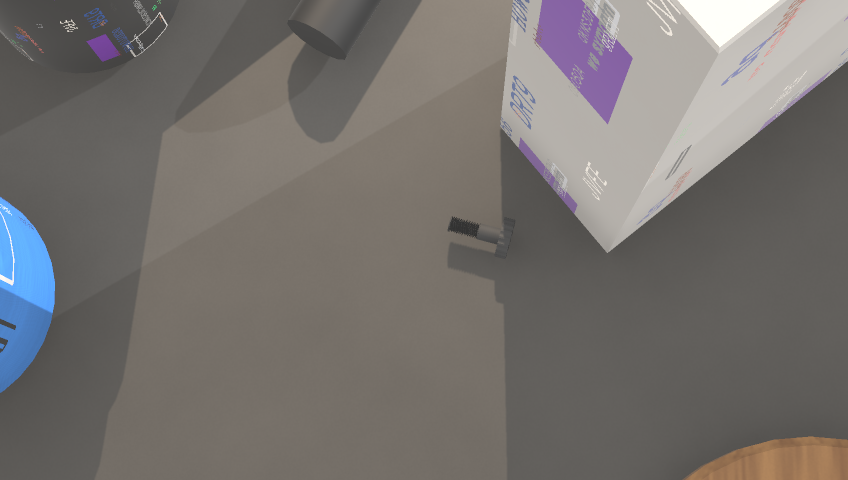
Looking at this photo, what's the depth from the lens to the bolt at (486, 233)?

464 mm

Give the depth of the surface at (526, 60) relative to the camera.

393 mm

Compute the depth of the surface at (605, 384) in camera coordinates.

462 mm

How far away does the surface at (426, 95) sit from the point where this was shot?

485 mm

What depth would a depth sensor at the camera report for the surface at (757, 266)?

469 mm

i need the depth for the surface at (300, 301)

471 mm

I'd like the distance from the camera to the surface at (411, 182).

478 mm

